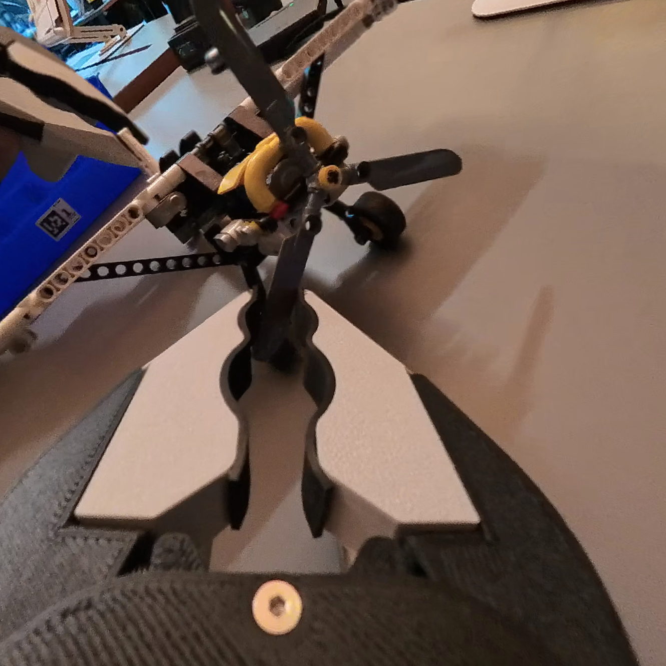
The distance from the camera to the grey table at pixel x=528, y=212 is 8.3 inches.
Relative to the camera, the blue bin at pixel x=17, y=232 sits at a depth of 15.1 inches.
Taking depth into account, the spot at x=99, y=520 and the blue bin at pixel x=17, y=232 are 18.2 inches apart.
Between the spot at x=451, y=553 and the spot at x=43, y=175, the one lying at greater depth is the spot at x=43, y=175.
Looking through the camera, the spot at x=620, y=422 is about 5.8 inches away.
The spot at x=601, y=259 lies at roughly 7.3 inches from the camera.
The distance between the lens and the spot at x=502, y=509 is 2.8 inches.
